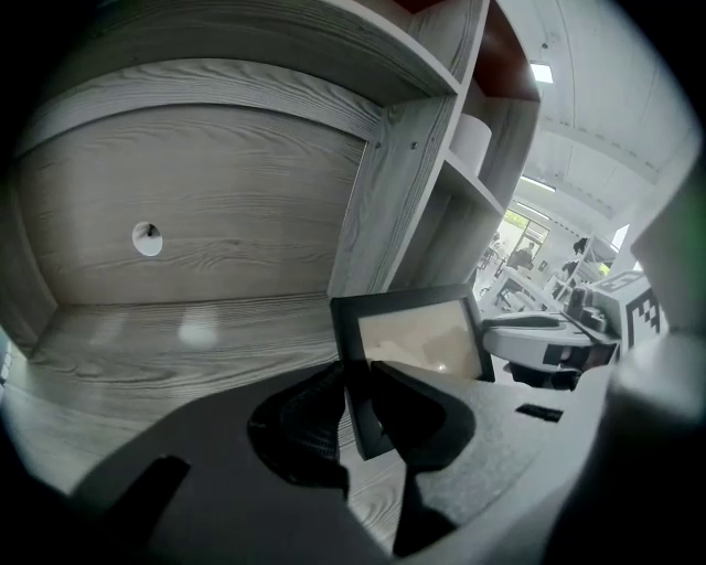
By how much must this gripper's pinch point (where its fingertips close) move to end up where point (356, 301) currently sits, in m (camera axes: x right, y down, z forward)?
(-0.007, -0.038, 0.010)

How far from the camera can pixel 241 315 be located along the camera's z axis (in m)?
0.235

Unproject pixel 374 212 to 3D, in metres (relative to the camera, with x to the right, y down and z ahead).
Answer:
(0.025, -0.088, 0.203)

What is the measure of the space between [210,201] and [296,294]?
0.211m

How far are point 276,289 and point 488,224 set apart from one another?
17.40 inches

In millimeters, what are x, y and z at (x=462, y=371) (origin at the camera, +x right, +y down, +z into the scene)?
(102, 86, 131)

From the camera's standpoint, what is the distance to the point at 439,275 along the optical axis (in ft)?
1.294

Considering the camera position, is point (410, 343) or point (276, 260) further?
point (276, 260)

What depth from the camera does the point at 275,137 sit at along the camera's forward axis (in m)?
0.153

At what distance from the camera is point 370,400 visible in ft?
0.334

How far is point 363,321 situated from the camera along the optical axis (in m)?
0.116

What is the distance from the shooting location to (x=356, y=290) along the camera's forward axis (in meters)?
0.247

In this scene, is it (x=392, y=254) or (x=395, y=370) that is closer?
(x=395, y=370)

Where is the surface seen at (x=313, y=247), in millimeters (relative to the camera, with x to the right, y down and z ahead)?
(-70, -57, 274)

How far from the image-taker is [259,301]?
10.66 inches

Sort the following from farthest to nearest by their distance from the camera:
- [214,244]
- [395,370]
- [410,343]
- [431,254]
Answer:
1. [431,254]
2. [214,244]
3. [410,343]
4. [395,370]

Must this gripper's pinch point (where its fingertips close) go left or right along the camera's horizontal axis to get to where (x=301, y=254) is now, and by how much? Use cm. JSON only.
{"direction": "left", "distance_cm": 9.8}

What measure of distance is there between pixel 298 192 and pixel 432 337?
0.784ft

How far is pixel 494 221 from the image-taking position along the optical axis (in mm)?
270

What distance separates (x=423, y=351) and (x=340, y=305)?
0.076 metres

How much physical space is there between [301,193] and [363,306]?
0.189 m

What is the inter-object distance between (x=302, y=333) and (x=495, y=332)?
0.247 m

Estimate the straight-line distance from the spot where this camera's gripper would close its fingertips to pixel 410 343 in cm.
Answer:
3.7

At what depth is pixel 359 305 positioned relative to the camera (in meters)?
0.120

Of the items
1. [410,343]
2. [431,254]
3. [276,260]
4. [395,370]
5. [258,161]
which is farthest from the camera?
[431,254]

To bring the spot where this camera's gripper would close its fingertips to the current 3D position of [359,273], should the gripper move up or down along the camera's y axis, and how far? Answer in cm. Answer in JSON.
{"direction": "up", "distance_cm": 6.5}
